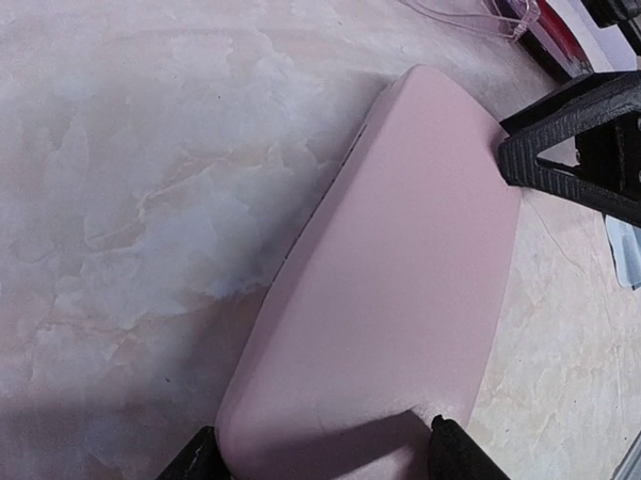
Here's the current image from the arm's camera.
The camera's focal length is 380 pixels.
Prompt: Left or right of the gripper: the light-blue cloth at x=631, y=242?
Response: Right

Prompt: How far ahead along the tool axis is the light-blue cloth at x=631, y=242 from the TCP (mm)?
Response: 167 millimeters

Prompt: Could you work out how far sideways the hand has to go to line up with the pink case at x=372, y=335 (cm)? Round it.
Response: Right by 1 centimeter

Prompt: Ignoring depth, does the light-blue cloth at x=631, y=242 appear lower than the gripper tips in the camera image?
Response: No

